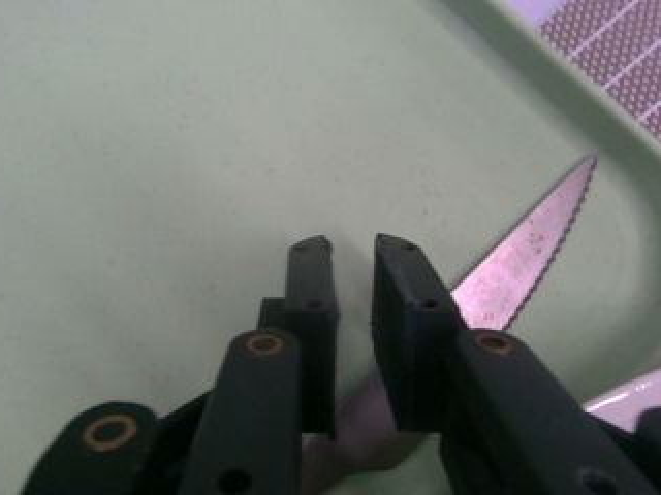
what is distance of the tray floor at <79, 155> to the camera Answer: 5.4 inches.
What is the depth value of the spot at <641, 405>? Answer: 2.8 inches.
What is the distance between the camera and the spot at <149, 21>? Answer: 5.5 inches.
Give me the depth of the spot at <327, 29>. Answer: 5.3 inches.
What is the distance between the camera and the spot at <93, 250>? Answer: 5.2 inches.
